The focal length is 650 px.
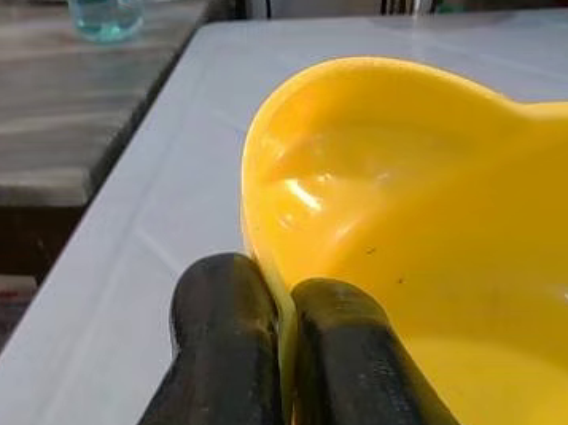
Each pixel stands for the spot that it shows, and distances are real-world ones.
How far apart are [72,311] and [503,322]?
176mm

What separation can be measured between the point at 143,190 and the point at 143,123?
0.319 feet

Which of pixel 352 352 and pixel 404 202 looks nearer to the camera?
pixel 352 352

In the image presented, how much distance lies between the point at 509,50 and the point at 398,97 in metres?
0.432

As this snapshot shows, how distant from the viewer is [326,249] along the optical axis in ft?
0.463

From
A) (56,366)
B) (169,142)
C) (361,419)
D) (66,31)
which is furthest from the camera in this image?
(66,31)

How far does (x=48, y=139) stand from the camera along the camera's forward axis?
0.409 m

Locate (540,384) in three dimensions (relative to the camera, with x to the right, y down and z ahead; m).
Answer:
(0.057, 0.038, 0.145)

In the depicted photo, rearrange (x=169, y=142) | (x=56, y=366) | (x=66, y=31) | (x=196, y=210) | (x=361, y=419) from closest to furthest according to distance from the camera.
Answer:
(x=361, y=419), (x=56, y=366), (x=196, y=210), (x=169, y=142), (x=66, y=31)

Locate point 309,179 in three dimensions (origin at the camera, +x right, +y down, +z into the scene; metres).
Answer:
(0.005, -0.007, 0.139)

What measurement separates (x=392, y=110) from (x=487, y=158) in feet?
0.076

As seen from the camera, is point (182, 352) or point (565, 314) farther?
point (565, 314)

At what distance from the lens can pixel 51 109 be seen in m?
0.455

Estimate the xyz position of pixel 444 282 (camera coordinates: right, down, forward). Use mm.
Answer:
(37, 16, 152)

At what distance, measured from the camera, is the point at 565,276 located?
0.485 feet

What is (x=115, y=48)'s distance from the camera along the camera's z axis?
57.0 centimetres

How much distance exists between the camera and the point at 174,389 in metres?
0.065

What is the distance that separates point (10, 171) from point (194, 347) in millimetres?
341

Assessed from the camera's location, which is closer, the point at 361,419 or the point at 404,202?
the point at 361,419

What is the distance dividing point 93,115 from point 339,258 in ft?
1.107

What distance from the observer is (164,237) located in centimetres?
30.5

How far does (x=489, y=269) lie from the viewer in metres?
0.151

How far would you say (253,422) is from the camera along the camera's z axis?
60mm
